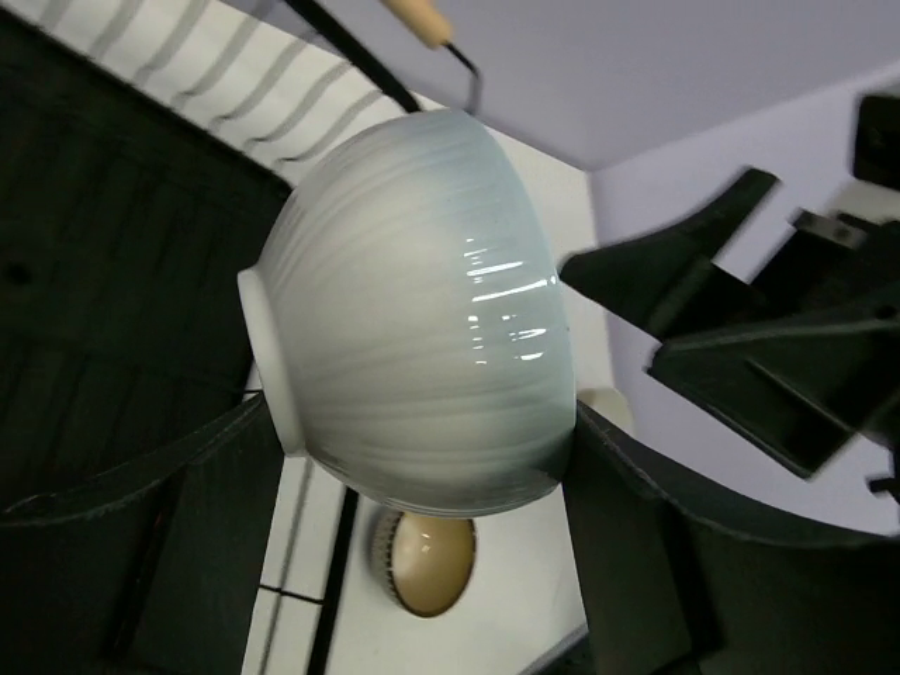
(1) Is the white bowl seen at (x=401, y=296) more than 5.1 inches wide, edge to edge? Write 1 for yes and 0 for no.
Solution: 0
(2) How much distance separates the camera from the white bowl seen at (x=401, y=296)?
Solution: The camera is 4.4 inches from the white bowl seen at (x=401, y=296).
(3) How far away does the brown bowl seen at (x=423, y=556) sit from the point where this was shot?
Solution: 21.3 inches from the camera.
